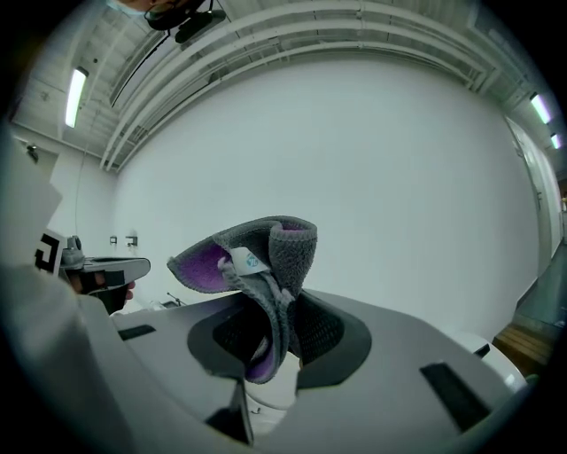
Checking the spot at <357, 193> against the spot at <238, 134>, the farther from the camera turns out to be the spot at <238, 134>.
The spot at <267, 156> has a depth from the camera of 654 millimeters.
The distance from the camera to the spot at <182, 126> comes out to 984 millimeters.
